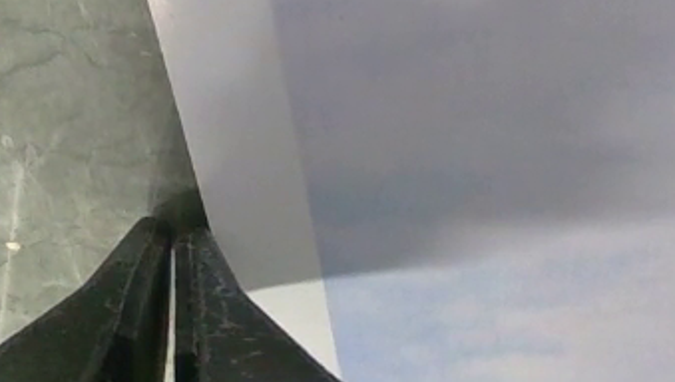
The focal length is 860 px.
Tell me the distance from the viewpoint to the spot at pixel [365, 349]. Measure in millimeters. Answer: Roughly 157 millimeters from the viewpoint.
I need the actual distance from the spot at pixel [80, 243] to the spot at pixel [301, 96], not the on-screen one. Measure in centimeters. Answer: About 5.6 centimeters, straight-line.
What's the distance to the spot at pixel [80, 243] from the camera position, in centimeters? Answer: The camera is 15.4 centimeters from the spot at pixel [80, 243].
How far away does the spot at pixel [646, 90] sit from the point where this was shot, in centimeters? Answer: Looks like 12.2 centimeters.
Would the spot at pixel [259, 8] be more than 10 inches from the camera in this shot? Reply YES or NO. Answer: NO
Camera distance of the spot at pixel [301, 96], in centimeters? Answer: Maybe 12.5 centimeters.
